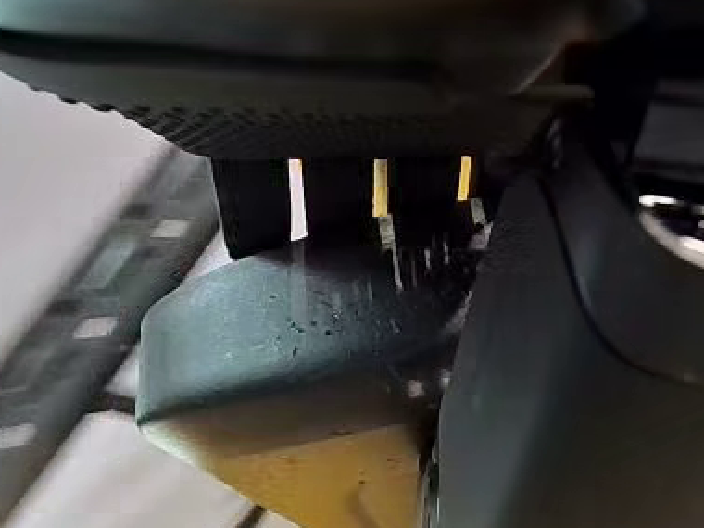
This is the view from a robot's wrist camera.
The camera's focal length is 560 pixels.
Give me the range from the camera to the surface at 478,304. -> About 70 millimeters.
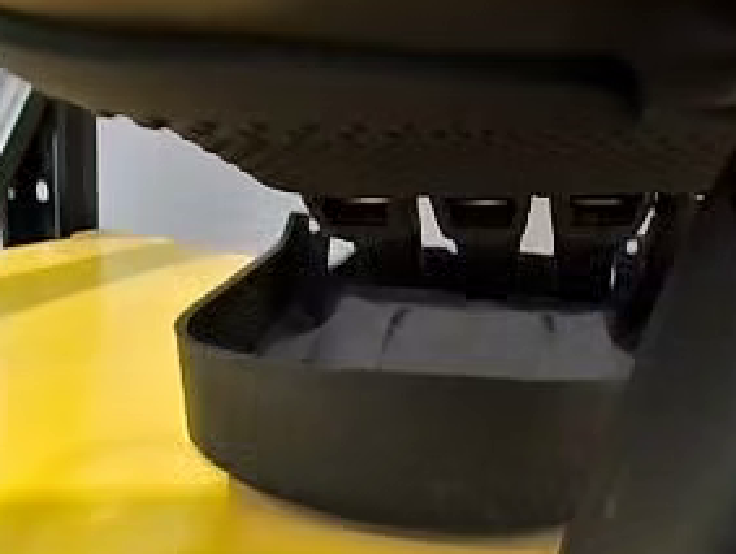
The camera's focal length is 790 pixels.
Give me the range from the camera to the surface at 139,446. -> About 224 millimeters.
